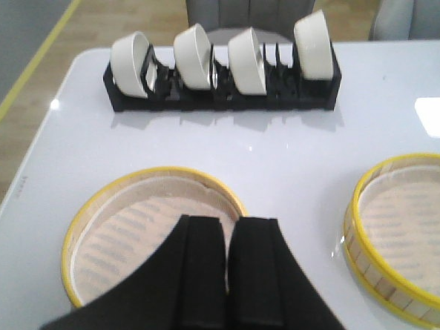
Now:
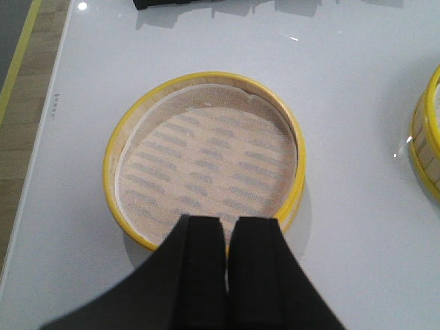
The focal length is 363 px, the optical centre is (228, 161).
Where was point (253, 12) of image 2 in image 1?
[215, 124]
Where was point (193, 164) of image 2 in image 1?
[150, 247]
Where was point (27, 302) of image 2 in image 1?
out of view
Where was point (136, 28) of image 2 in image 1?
[111, 127]
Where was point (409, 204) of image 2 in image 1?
[343, 294]
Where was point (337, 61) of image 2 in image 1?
[283, 168]
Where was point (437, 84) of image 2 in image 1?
[361, 191]
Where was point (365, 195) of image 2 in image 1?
hidden
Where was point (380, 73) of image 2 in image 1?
[317, 180]
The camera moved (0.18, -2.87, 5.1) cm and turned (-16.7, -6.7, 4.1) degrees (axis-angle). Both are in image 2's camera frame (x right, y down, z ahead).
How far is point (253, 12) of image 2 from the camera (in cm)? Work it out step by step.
Same point in image 1: (215, 124)
Lens distortion: small
Corrected for the turn = (215, 124) rotated by (16.7, 6.7, -4.1) degrees = (252, 10)
Shift in y = 10 - 12 = -2 px, too small to triangulate
Depth: about 55.4 cm
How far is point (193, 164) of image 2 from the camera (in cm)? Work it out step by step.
Same point in image 1: (150, 247)
Lens distortion: small
Corrected for the turn = (150, 247) rotated by (16.7, 6.7, -4.1) degrees = (198, 143)
Shift in y = 143 - 164 = -21 px
Pixels from centre = 143 - 161 = -18 px
Depth = (focal length * move down - pixels from centre * move ahead) / shift = (363 * (-2.87) - (-18) * 5.1) / (-21) = (-1041.81 - (-91.8)) / (-21) = -950.01 / (-21) = 45.2 cm
